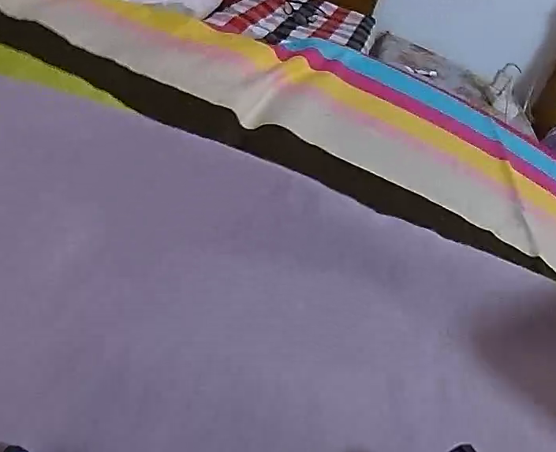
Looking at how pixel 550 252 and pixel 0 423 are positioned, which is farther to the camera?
pixel 550 252

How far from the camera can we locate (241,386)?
13.2 cm

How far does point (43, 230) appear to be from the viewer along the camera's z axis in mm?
150

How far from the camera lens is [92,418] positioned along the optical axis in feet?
0.366

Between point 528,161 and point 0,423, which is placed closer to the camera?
point 0,423

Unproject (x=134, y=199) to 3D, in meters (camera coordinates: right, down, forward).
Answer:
(-0.051, -0.011, 0.171)

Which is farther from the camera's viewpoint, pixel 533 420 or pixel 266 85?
pixel 266 85

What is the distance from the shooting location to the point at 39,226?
0.150 meters

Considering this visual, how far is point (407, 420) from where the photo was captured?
140mm

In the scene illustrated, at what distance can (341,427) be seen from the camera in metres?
0.131

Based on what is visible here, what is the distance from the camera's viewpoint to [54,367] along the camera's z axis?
118 mm

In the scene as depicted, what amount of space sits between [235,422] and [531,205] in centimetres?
27.8

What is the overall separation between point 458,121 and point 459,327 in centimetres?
25.7

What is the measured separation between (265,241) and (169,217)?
0.035 metres

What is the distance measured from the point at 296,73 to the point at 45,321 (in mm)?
260

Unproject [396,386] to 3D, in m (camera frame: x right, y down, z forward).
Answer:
(0.039, 0.051, 0.148)

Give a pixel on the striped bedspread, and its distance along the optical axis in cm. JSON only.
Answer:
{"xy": [402, 138], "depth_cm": 31.1}

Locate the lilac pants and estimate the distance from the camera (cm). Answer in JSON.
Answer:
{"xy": [126, 304], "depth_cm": 14.1}

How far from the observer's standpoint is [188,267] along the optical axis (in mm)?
157
